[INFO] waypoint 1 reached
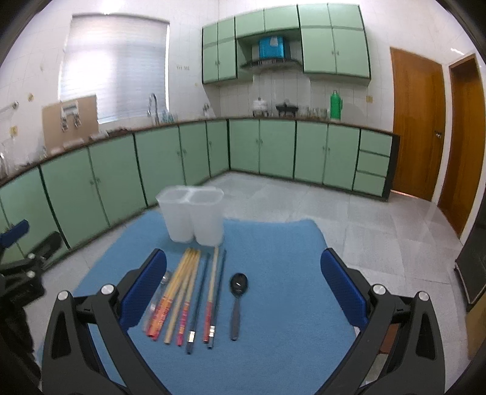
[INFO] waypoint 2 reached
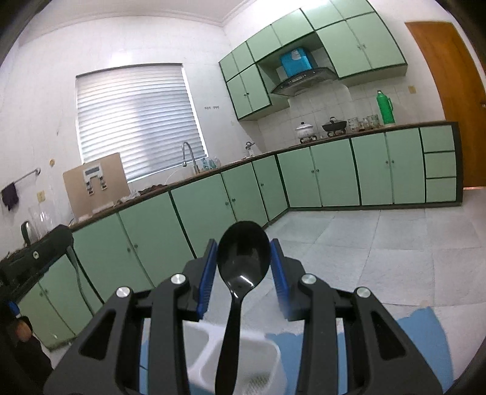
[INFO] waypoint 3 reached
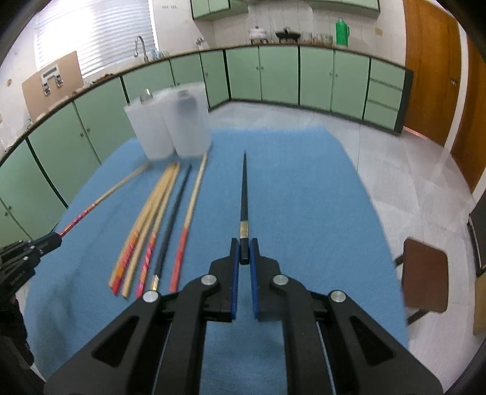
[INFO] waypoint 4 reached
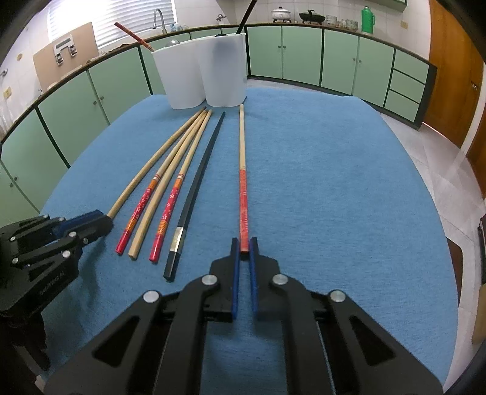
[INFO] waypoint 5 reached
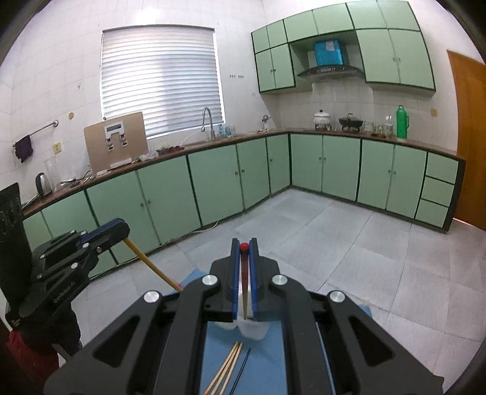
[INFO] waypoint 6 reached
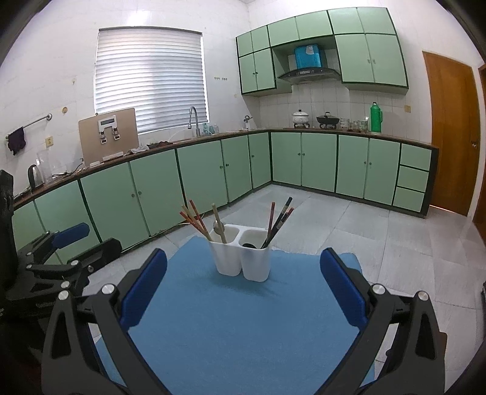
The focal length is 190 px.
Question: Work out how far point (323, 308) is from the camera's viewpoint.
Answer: It's about 342 millimeters away.

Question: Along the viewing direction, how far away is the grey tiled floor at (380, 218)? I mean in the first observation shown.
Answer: Roughly 1410 millimeters.

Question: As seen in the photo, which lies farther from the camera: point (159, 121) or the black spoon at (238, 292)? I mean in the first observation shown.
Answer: Point (159, 121) is more distant.

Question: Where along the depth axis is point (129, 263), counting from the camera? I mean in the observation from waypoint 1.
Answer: Somewhere near 371 millimeters.

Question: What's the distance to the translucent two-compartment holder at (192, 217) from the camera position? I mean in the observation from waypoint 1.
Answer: The camera is 409 millimeters from the translucent two-compartment holder at (192, 217).

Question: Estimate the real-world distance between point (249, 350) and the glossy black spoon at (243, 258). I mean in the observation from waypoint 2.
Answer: Roughly 134 millimeters.

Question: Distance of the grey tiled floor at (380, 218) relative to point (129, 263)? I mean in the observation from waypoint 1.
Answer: approx 1880 millimeters

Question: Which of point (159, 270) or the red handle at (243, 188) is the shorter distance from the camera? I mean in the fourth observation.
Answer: Point (159, 270) is closer to the camera.

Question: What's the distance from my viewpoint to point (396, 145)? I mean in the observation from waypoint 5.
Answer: Around 1260 millimeters.

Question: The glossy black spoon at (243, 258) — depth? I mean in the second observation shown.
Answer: Its depth is about 117 millimeters.

